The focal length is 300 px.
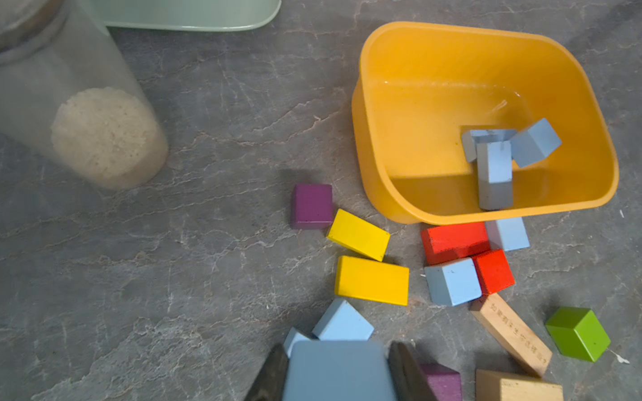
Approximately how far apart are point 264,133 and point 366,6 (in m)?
0.19

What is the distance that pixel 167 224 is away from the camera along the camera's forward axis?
0.777 ft

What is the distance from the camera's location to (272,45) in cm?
28.8

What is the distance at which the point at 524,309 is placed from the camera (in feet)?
0.93

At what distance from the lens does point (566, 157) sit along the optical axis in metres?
0.30

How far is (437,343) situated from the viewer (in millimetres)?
259

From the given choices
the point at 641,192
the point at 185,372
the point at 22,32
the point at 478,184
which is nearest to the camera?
the point at 22,32

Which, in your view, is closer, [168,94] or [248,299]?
[248,299]

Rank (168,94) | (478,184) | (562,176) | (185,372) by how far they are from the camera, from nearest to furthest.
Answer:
(185,372) < (168,94) < (478,184) < (562,176)

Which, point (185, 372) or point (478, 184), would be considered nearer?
point (185, 372)

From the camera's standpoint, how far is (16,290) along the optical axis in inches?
8.31

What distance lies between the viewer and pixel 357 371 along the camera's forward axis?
0.08 m

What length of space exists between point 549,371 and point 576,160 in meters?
0.20

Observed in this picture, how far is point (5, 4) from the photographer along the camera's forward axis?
0.10m

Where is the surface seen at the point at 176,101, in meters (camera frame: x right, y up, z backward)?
(-0.121, 0.079, -0.258)

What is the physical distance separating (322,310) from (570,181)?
28.5cm

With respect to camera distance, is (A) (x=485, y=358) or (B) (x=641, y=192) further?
(B) (x=641, y=192)

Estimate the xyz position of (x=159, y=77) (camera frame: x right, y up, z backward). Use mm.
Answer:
(-137, 99, -259)

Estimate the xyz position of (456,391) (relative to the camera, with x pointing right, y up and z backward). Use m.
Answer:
(0.100, -0.130, -0.225)

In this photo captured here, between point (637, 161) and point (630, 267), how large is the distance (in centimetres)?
13.9

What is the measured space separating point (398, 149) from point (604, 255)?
0.26 metres

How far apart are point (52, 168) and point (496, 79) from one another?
41.7 cm

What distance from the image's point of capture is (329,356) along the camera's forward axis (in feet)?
0.30
